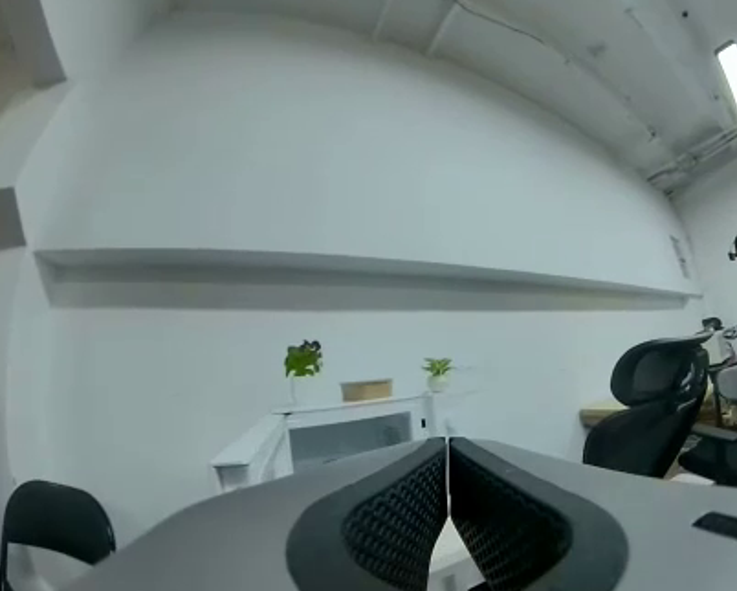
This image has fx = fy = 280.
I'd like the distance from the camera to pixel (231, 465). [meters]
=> 0.203
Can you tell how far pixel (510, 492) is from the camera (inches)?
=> 2.4
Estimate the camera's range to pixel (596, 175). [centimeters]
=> 177.1
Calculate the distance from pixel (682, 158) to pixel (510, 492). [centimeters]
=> 443.9
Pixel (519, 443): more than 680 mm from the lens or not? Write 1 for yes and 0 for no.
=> 1
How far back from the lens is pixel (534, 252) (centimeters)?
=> 123.7
